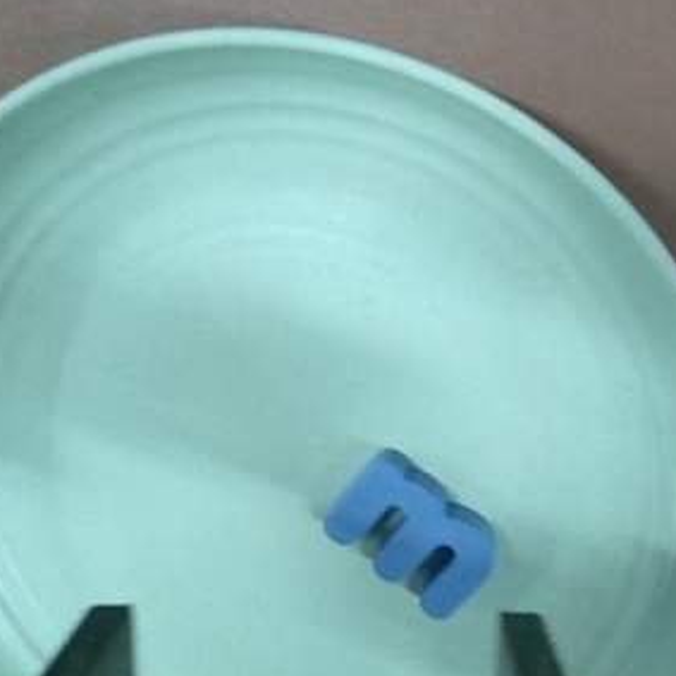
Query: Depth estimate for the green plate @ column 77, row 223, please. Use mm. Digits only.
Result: 208
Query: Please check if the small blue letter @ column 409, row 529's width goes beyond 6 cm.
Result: No.
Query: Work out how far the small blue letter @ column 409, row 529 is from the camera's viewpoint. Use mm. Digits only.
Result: 205
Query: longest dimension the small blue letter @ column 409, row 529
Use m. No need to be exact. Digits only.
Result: 0.04
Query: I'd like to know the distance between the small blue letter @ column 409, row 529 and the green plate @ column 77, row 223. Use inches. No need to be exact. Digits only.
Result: 4
